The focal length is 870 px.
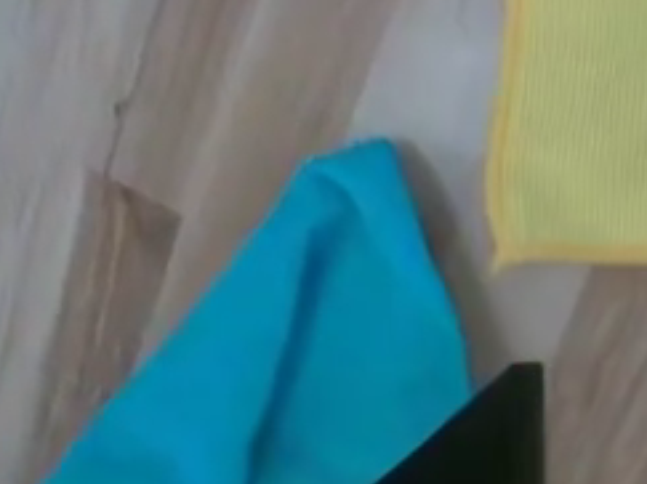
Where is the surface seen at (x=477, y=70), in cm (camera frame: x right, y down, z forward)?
(4.6, -5.1, 25.3)

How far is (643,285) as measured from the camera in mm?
237

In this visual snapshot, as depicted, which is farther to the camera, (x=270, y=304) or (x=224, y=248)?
(x=224, y=248)

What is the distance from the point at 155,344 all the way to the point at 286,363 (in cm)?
5.8

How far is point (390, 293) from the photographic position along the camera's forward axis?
261 mm

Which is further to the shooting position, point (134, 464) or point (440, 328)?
point (134, 464)

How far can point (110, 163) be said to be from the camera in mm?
317

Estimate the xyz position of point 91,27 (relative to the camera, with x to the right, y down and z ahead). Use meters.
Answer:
(-0.074, -0.071, 0.314)

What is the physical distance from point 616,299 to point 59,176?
19.6cm

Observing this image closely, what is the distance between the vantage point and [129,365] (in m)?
0.32

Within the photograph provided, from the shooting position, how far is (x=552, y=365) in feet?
0.83

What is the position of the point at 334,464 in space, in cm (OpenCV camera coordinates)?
(0.4, 6.8, 27.2)

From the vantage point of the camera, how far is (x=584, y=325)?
24.7cm

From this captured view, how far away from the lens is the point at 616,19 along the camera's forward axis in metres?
0.23

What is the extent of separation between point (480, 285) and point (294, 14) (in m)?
0.10

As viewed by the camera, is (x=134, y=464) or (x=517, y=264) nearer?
(x=517, y=264)

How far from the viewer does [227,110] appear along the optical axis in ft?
0.96

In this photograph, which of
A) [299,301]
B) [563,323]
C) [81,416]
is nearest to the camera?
[563,323]

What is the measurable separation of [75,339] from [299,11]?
0.14 metres

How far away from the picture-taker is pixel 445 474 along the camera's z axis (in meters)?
0.07

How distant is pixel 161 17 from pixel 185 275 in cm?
8.5

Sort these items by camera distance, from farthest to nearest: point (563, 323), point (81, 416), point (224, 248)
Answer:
point (81, 416)
point (224, 248)
point (563, 323)

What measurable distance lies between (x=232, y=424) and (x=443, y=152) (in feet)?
0.35
